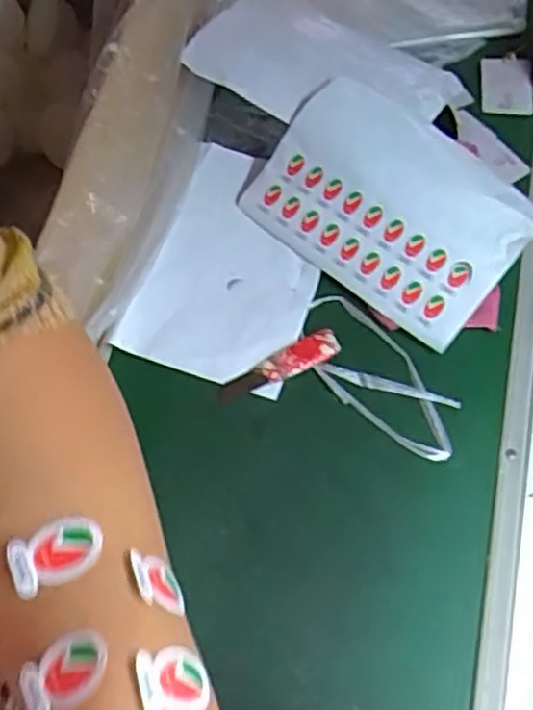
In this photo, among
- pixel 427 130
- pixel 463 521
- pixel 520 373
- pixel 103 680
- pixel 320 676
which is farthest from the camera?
pixel 427 130

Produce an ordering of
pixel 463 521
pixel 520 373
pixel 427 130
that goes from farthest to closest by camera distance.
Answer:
pixel 427 130
pixel 520 373
pixel 463 521

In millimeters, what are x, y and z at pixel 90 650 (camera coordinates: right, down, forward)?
(-53, 90, 213)

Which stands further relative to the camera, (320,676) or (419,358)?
(419,358)

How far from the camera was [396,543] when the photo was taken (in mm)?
528

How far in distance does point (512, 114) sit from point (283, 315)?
0.341 metres

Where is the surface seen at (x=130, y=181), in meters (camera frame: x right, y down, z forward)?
(-0.106, -0.135, 0.574)

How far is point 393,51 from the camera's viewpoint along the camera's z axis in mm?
753

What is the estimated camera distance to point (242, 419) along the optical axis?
22.78 inches

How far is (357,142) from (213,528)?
1.174ft

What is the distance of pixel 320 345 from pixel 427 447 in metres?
0.119

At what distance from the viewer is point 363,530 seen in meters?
0.533

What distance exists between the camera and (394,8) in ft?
2.634

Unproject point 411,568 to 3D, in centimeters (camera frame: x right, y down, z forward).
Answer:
(10.7, 15.7, 51.7)

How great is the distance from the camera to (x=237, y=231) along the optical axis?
660 mm

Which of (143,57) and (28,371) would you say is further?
(143,57)

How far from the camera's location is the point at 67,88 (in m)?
0.973

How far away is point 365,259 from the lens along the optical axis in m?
0.617

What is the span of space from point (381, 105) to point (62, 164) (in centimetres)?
50.7

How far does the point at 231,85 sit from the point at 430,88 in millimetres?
197

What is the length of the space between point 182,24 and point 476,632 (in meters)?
0.574

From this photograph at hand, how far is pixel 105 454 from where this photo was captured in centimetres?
26.7

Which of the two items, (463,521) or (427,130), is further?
(427,130)
